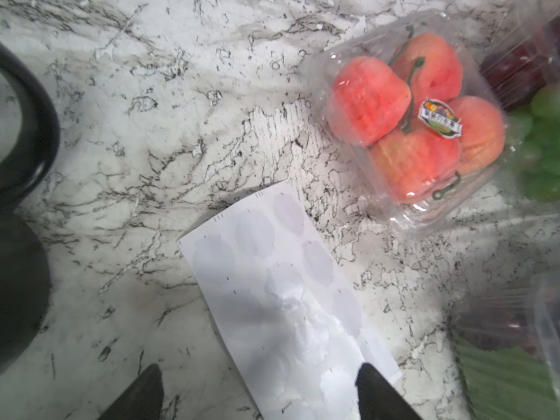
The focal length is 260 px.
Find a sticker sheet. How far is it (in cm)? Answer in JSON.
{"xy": [276, 298], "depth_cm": 13.3}
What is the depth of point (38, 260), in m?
0.112
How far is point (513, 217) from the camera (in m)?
0.180
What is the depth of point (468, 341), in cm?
13.7
